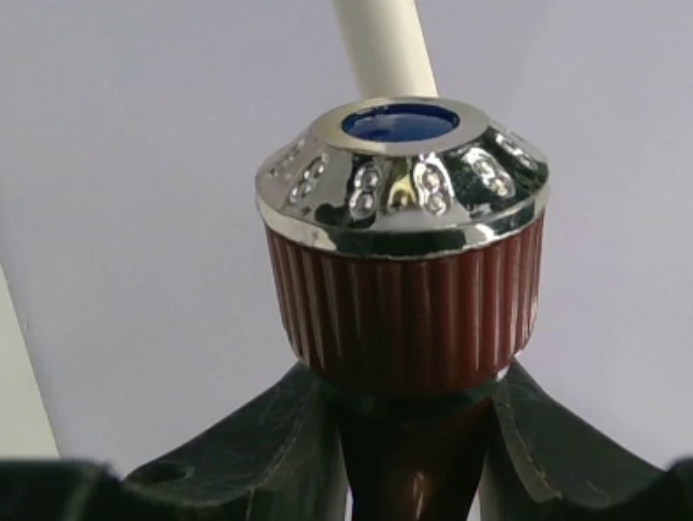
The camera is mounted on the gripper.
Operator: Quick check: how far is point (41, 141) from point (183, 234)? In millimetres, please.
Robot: 165 millimetres
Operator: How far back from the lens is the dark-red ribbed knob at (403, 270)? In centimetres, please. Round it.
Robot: 8 centimetres
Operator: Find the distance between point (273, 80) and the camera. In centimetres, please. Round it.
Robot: 68 centimetres
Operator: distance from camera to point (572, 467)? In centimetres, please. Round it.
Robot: 7 centimetres
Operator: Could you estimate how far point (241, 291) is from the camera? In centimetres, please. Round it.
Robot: 68 centimetres
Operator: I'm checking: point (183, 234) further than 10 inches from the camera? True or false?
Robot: true
